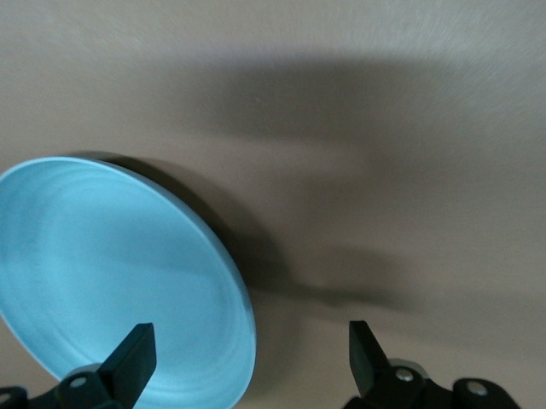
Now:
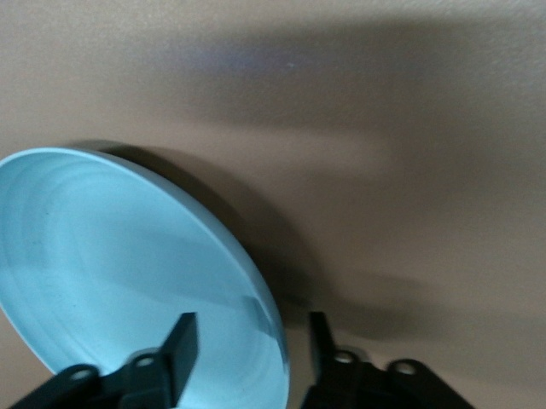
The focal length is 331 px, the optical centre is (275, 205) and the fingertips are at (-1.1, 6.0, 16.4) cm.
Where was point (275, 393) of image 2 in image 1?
[244, 365]
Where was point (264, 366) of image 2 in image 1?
[235, 345]
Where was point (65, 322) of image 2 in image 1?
[52, 316]
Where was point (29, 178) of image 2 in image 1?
[32, 184]
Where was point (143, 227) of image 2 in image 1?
[134, 225]
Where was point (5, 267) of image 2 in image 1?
out of view
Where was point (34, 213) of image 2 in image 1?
[32, 215]
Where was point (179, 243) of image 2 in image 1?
[165, 237]
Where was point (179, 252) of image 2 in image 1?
[165, 245]
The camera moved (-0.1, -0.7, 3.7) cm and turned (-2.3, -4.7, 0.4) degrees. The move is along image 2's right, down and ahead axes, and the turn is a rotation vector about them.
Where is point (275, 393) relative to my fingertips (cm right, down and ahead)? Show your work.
Same point in image 1: (244, 365)
Lens distortion: small
Without the rotation = (244, 365) rotated by (2.3, 4.7, -0.4) degrees = (273, 348)
Parallax in y = 348 − 393 = -45 px
Pixels from centre = 348 − 205 = 143 px
Depth = (focal length × move down − pixels from centre × move ahead) / parallax = (331 × (-0.7) − 143 × 3.7) / (-45) = (-231.7 − 529.1) / (-45) = -760.8 / (-45) = 16.9 cm
Right of the camera = (x − centre x) × depth / focal length = (275 − 275) × 16.9 / 331 = 0.0 cm
Down from the camera = (y − centre y) × depth / focal length = (393 − 205) × 16.9 / 331 = 9.6 cm
Offset = (right, down, depth) − fingertips = (0.0, 9.6, 16.9) − (-1.1, 6.0, 16.4) = (1.1, 3.6, 0.5) cm
If I closed now, would that point be between the fingertips? no
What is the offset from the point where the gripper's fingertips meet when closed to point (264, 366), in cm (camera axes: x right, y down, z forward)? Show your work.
Same point in image 1: (235, 345)
Lens distortion: small
Without the rotation = (235, 345) rotated by (2.3, 4.7, -0.4) degrees = (264, 329)
Parallax in y = 329 − 366 = -37 px
Pixels from centre = 329 − 205 = 124 px
Depth = (focal length × move down − pixels from centre × move ahead) / parallax = (331 × (-0.7) − 124 × 3.7) / (-37) = (-231.7 − 458.8) / (-37) = -690.5 / (-37) = 18.7 cm
Right of the camera = (x − centre x) × depth / focal length = (264 − 275) × 18.7 / 331 = -0.6 cm
Down from the camera = (y − centre y) × depth / focal length = (366 − 205) × 18.7 / 331 = 9.1 cm
Offset = (right, down, depth) − fingertips = (-0.6, 9.1, 18.7) − (-1.1, 6.0, 16.4) = (0.5, 3.1, 2.3) cm
If I closed now, would that point be between the fingertips? no
